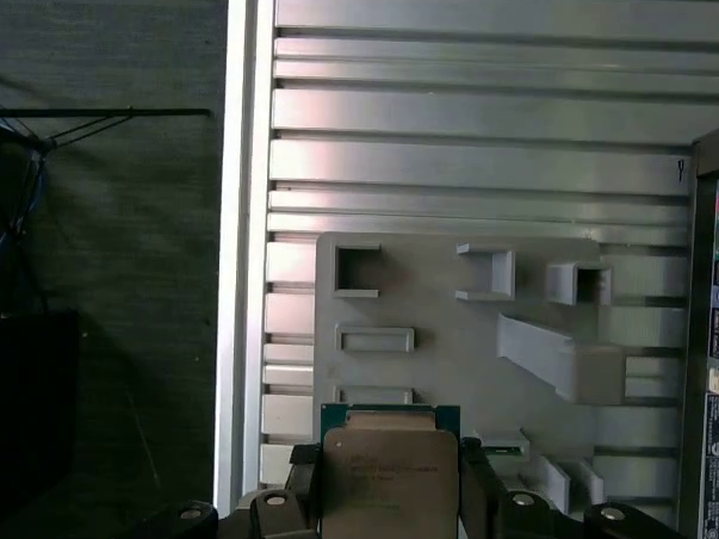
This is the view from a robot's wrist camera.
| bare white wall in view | No |
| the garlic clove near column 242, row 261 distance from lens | Not visible |
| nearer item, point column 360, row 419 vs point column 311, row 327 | Point column 360, row 419 |
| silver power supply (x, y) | Not found |
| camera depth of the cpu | 14.7 centimeters |
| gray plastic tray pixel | column 459, row 342 |
